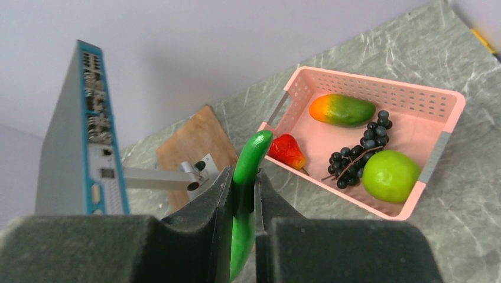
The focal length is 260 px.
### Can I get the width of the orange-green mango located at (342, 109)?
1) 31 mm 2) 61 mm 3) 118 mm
2) 61 mm

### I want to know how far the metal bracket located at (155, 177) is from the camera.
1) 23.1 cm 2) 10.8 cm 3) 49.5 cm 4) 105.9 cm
3) 49.5 cm

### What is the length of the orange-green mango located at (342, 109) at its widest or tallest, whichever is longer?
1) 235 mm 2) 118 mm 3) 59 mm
2) 118 mm

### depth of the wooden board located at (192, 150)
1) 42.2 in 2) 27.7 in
2) 27.7 in

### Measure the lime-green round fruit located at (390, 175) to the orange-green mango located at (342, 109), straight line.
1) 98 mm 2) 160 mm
2) 160 mm

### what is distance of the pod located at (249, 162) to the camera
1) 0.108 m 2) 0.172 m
1) 0.108 m

